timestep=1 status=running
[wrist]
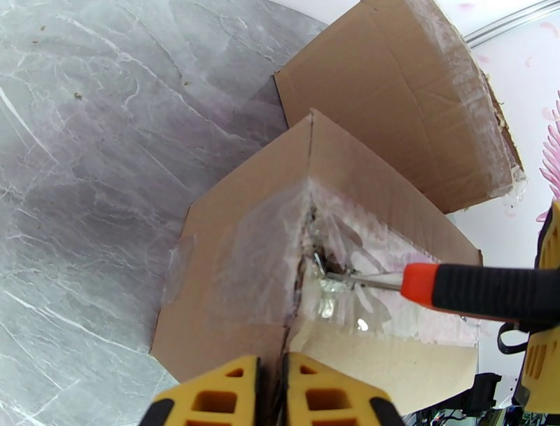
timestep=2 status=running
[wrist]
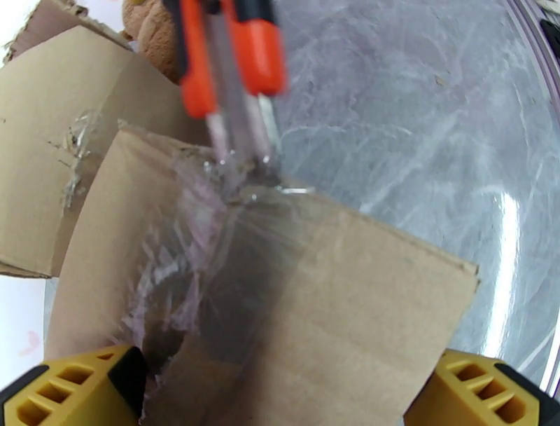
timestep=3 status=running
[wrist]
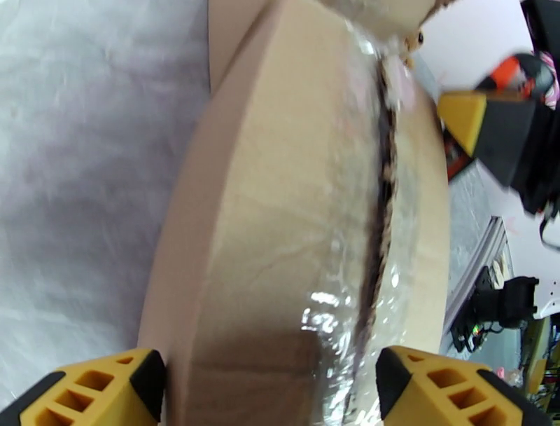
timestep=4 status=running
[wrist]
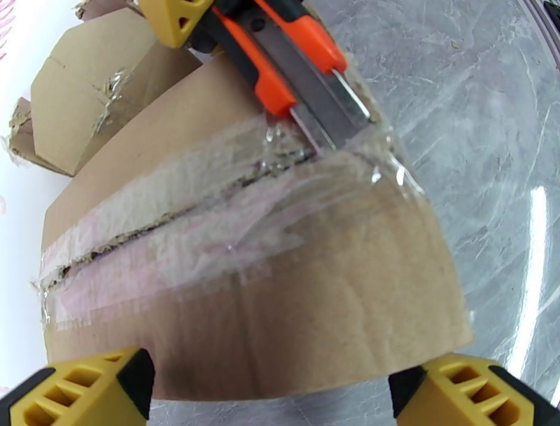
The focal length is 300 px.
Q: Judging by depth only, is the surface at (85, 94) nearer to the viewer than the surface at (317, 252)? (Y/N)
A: N
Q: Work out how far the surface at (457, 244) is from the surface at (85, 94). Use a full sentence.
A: Going straight from the surface at (457, 244) to the surface at (85, 94) covers 0.293 m.
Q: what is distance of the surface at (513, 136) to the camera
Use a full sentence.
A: The surface at (513, 136) lies at roughly 0.181 m from the camera.
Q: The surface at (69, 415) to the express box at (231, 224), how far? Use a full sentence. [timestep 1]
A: The distance of the surface at (69, 415) from the express box at (231, 224) is about 0.207 m.
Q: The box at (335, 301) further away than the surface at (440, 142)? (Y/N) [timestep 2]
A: N
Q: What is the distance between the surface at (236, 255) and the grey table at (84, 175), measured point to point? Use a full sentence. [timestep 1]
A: Measured point to point, the surface at (236, 255) and the grey table at (84, 175) are 0.163 m apart.
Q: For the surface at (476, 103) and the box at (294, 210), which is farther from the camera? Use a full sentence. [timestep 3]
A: Of the surface at (476, 103) and the box at (294, 210), the camera is farther from the surface at (476, 103).
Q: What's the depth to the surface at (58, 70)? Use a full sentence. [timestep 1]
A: In camera coordinates, the surface at (58, 70) has a depth of 0.192 m.
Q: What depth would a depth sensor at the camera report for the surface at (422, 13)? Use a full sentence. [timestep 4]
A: The depth at the surface at (422, 13) is 0.254 m.
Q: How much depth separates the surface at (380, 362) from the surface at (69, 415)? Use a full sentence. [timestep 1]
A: Depth-wise, the surface at (69, 415) exceeds the surface at (380, 362) by 0.032 m.
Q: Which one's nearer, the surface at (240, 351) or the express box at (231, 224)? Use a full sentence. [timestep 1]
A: Checking the surface at (240, 351) against the express box at (231, 224), the one with less depth is the surface at (240, 351).
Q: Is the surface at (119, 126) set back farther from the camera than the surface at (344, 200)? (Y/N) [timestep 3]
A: Y
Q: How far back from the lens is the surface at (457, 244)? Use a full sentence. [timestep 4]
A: The distance from the camera to the surface at (457, 244) is 0.192 m.
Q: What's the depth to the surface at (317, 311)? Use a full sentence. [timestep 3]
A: The distance from the camera to the surface at (317, 311) is 0.096 m.
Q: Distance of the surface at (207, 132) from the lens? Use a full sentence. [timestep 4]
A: The estimated depth of the surface at (207, 132) from the camera is 0.101 m.
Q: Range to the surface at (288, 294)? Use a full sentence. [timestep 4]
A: The distance between the camera and the surface at (288, 294) comes out to 0.074 m.
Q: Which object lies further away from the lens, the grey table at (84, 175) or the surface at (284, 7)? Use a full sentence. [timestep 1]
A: Between the grey table at (84, 175) and the surface at (284, 7), the greater distance from the camera belongs to the surface at (284, 7).
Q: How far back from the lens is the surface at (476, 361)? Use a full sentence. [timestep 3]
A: The depth of the surface at (476, 361) is 0.448 m.
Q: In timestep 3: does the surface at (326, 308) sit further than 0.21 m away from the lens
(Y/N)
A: N
